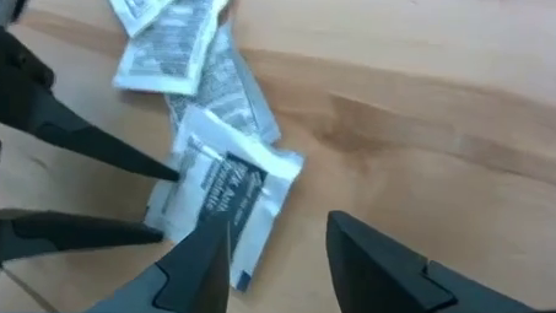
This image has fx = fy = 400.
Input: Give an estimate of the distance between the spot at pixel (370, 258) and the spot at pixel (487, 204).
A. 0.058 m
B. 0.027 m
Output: A
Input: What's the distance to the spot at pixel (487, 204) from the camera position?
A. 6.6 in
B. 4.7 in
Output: B
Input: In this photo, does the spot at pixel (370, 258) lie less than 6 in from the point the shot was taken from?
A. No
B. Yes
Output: B
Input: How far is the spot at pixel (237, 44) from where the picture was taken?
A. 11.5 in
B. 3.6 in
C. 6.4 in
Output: C
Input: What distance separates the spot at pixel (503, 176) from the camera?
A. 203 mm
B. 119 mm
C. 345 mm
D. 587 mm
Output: B
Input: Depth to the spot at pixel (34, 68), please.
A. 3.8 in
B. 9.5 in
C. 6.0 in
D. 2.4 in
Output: C
